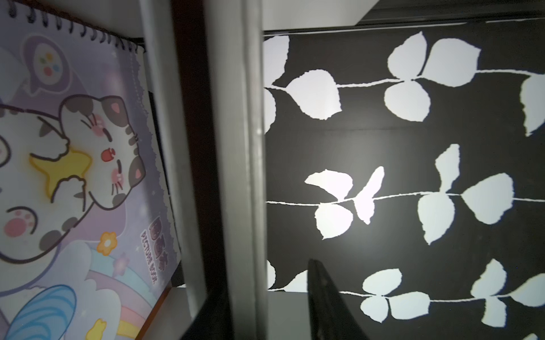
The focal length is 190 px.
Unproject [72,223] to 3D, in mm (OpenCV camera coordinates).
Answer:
(-148, 42, 145)

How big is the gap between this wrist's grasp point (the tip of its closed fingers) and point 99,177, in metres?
0.169

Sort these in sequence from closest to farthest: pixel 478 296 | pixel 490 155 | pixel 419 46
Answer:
pixel 419 46
pixel 490 155
pixel 478 296

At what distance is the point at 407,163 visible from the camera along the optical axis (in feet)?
1.218

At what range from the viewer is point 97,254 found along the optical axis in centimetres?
16.4

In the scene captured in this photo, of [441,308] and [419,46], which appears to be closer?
[419,46]

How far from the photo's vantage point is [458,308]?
42.9 cm

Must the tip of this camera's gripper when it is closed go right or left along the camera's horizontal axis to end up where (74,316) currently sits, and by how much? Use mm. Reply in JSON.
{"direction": "left", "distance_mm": 147}

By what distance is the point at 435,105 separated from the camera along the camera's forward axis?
13.66 inches

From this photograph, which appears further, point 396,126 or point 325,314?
point 396,126

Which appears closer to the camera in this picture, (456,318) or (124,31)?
(124,31)

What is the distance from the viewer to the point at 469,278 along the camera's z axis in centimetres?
41.2

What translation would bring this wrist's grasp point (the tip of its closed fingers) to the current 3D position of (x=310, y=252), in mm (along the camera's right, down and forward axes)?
(96, 132, 330)

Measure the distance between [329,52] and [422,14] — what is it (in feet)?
0.481

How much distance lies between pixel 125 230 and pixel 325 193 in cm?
33.1

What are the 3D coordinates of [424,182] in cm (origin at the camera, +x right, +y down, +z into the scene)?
(30.9, 3.2, 37.6)

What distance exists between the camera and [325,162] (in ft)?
1.251

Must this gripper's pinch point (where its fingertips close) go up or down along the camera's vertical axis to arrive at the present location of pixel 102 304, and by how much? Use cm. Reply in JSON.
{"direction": "down", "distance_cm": 6.4}

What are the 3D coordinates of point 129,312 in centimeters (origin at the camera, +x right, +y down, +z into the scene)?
(-14.3, 14.2, 19.6)

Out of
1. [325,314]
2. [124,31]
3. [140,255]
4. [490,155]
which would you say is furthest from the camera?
[490,155]

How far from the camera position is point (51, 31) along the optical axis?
0.132 meters

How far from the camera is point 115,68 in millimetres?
184

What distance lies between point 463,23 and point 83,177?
21.74 inches

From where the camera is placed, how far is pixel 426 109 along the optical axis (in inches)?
13.76

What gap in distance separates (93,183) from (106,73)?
0.094m

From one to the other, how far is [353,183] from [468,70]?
10.41 inches
